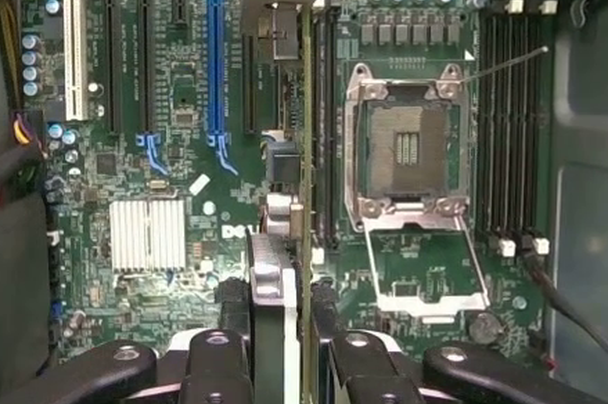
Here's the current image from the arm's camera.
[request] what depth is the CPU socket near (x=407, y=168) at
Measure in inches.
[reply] 13.1 inches
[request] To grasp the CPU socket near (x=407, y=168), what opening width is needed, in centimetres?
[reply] 7.6 centimetres
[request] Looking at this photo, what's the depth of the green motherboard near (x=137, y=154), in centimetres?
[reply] 32.9 centimetres
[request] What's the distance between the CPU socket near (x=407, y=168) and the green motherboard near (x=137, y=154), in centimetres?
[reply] 16.4 centimetres
